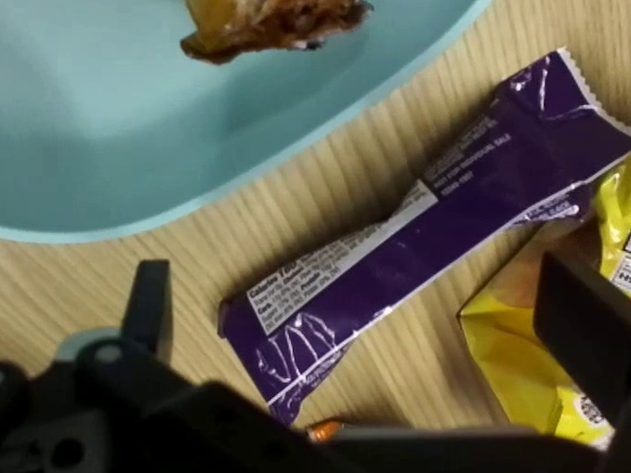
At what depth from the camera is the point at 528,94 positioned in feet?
0.703

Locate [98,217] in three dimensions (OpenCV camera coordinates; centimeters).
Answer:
(-5.9, -0.5, 17.8)

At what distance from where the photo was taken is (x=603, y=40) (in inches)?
8.66

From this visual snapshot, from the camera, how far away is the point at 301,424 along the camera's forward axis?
297mm

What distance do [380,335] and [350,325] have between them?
0.218 feet

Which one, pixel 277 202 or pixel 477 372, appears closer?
pixel 277 202

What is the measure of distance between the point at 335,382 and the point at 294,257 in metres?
0.072

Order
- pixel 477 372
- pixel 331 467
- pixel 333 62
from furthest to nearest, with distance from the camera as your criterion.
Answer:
pixel 477 372 → pixel 333 62 → pixel 331 467

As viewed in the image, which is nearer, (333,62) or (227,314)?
(333,62)

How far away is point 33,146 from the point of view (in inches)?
7.24

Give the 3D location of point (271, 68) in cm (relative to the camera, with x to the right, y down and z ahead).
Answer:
(-1.3, -4.8, 19.0)

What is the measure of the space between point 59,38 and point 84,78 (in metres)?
0.013

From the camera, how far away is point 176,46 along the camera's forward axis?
182 mm

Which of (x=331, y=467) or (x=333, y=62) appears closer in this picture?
(x=331, y=467)

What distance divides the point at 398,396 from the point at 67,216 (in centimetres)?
17.7

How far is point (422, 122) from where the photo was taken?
0.722 feet

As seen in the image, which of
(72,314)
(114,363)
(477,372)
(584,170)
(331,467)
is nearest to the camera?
(331,467)

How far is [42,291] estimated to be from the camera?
22.0cm

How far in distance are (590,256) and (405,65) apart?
10.4 centimetres

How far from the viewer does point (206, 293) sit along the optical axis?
24.0 centimetres

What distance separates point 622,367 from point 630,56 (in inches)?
5.14

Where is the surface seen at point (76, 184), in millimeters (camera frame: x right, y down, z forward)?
(-67, -15, 184)

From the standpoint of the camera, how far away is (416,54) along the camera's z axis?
0.561ft
